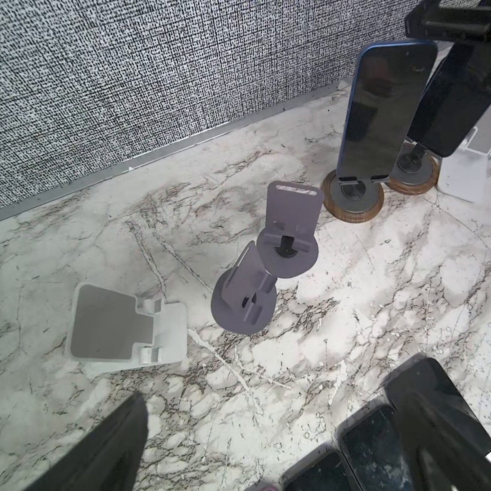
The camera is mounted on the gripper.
Straight-line range from the fingertips to the phone at (394, 64): 286 millimetres.
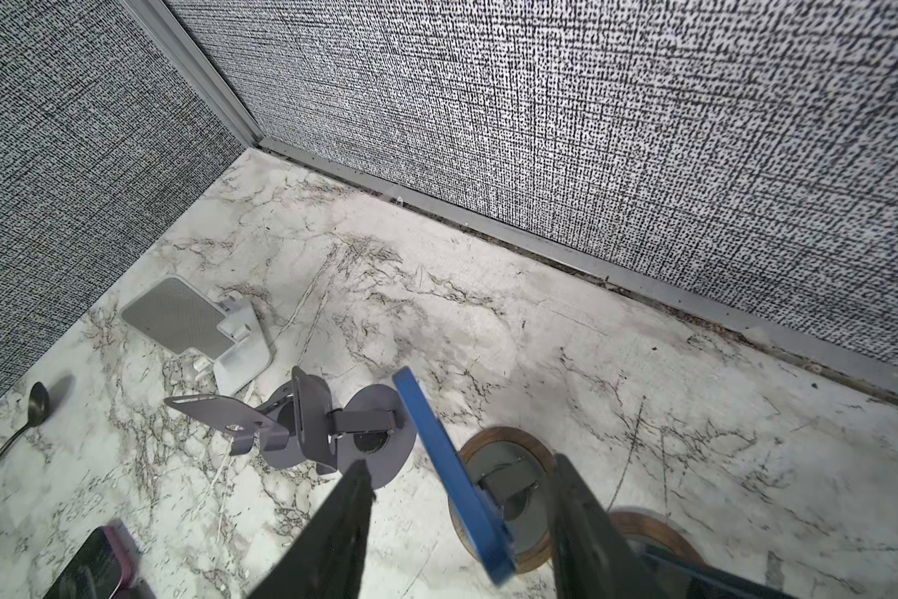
Straight-line range from the fingertips to the phone: 444 millimetres.
